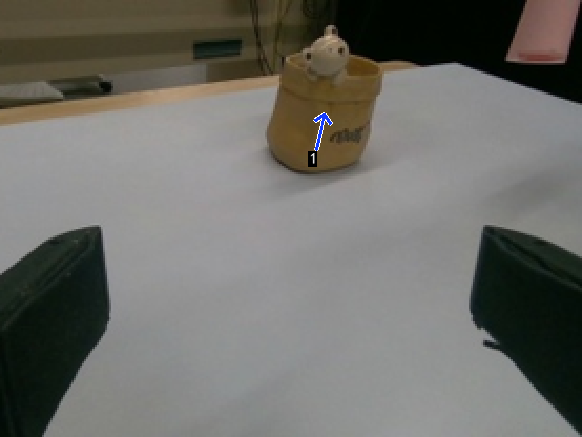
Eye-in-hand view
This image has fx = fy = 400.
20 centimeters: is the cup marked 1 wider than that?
No
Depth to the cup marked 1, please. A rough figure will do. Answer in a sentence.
From where the picture was taken, the cup marked 1 is about 29 centimeters away.
